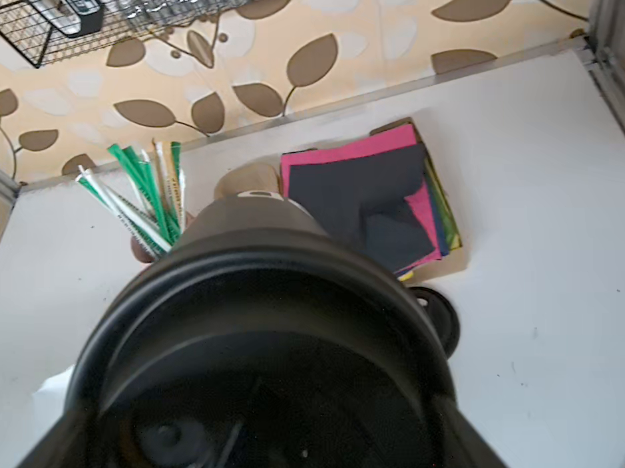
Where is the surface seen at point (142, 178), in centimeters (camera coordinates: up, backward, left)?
(7.4, -59.5, 23.6)

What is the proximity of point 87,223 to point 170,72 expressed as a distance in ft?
1.075

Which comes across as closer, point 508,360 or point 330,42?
point 508,360

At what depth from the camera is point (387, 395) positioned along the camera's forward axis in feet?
0.266

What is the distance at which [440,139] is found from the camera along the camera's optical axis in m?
0.688

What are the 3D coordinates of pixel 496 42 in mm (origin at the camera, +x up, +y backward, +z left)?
(290, -720, -291)

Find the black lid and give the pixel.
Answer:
(257, 336)

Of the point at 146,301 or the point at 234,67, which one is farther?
the point at 234,67

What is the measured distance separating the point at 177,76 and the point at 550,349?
2.118ft

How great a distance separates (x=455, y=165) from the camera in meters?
0.660

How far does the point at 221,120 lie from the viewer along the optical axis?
833 millimetres

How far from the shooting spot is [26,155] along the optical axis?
893mm

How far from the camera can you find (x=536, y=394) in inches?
20.33

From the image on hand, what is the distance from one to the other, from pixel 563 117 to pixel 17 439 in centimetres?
90.0

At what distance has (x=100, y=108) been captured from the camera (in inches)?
31.15

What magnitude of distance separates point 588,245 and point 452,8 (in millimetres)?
358

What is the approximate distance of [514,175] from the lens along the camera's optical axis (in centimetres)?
62.8

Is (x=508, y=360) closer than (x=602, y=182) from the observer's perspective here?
Yes
